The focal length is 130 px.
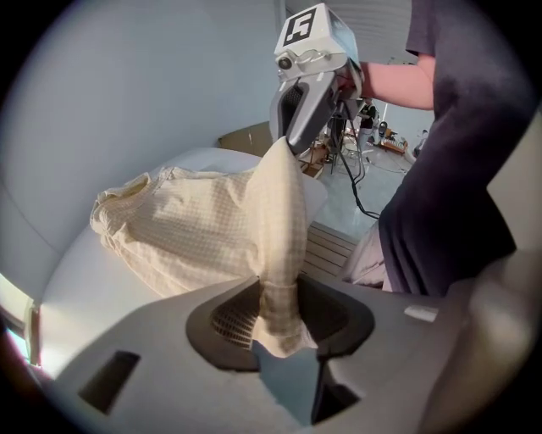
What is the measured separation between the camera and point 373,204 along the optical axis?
1.64 m

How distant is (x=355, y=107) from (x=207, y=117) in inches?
32.03

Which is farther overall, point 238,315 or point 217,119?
point 217,119

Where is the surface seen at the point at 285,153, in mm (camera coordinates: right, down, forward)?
(12, -64, 125)

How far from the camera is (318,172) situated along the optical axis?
2.02m

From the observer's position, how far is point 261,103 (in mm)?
879

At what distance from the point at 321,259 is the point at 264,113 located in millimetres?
1383

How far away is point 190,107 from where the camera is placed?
494 millimetres

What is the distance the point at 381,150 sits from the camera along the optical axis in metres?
3.13

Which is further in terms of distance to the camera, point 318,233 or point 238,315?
point 318,233

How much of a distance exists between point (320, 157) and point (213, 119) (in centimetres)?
162.6

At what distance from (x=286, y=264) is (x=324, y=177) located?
2.35 m

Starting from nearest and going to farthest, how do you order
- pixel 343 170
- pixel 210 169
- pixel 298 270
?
pixel 298 270 → pixel 210 169 → pixel 343 170

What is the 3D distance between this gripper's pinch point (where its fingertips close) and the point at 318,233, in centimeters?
121.5

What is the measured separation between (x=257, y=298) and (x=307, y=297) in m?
0.04

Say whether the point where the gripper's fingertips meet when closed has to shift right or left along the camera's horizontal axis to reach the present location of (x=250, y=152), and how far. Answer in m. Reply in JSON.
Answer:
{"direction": "left", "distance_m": 0.208}

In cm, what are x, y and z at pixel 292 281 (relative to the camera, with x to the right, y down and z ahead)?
(1.4, 5.0, 9.0)

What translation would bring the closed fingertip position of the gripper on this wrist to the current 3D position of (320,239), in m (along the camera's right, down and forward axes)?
(0.435, 0.176, 1.074)

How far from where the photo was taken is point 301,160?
1.74m

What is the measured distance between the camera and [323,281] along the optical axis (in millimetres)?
75

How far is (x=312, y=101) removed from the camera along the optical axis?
0.339 ft

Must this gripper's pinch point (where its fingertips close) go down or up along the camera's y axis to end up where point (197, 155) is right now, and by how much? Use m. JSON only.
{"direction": "up", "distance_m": 0.271}

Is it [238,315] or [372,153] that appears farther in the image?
[372,153]

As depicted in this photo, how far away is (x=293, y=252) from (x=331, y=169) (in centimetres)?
253.0

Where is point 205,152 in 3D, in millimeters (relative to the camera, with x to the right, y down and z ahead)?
(-257, -236, 414)

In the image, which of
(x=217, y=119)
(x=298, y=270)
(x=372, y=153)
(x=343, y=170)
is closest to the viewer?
(x=298, y=270)

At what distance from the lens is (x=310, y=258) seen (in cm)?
104.8
